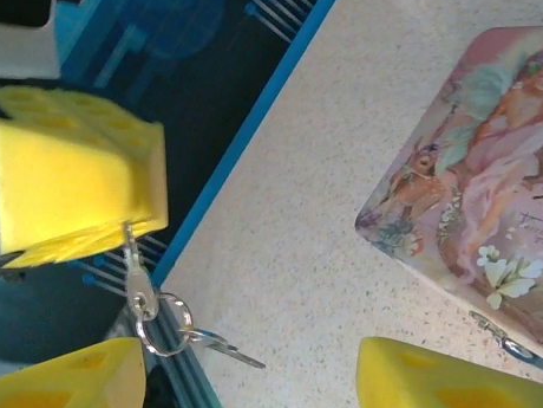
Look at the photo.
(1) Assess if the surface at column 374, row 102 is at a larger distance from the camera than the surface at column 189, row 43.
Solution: no
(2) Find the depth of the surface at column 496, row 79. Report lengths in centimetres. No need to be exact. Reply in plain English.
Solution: Around 31 centimeters.
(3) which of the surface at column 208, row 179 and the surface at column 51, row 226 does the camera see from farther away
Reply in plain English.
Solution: The surface at column 208, row 179 lies farther out.
